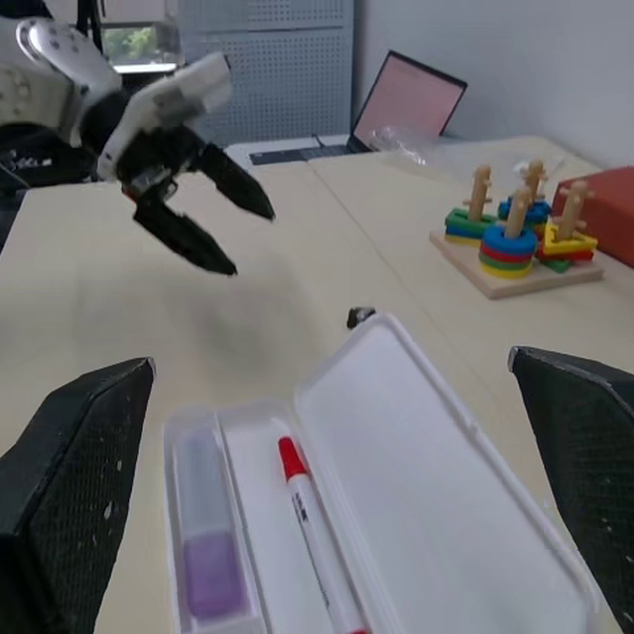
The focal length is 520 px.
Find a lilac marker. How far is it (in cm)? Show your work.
Pixel: (215, 593)
Opposite edges: (181, 526), (233, 521)
Size in the image = sqrt((233 - 181)^2 + (526 - 521)^2) = 52 px
Real size: about 2.8 cm
Depth = focal length * real size / size in the image = 520 * 2.8 / 52 = 28.0 cm
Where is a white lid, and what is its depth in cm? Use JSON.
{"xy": [451, 548], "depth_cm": 23.2}
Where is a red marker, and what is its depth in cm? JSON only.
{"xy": [341, 606], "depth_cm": 24.7}
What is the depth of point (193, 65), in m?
0.292
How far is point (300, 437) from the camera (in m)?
0.330
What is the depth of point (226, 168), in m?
0.372
